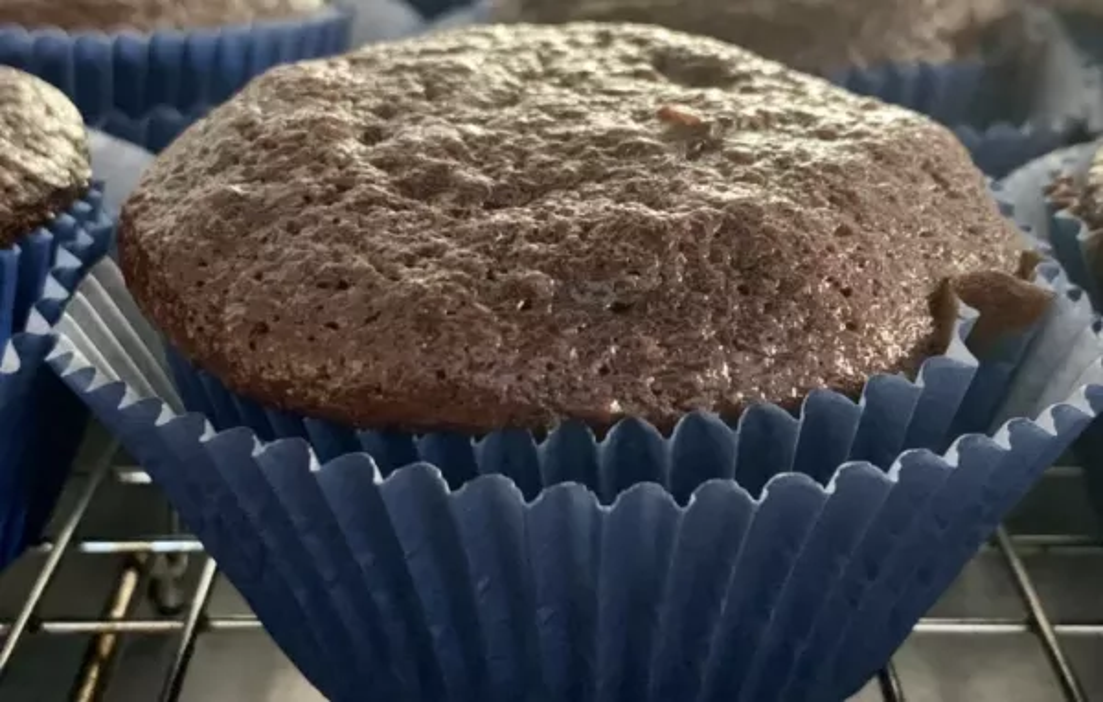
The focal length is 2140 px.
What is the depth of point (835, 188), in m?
0.167
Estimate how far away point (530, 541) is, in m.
0.153
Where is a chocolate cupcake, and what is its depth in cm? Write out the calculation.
Location: (554, 230)
Endpoints: (120, 237), (1010, 230)
Span in the image = √((1010 - 120)² + (237 - 230)²) = 890 px
Actual span ≈ 6.8 cm
Distance from the camera = focal length × actual span / span in the image = 2140 × 6.8 / 890 = 16.4 cm
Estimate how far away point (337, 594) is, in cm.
16.2
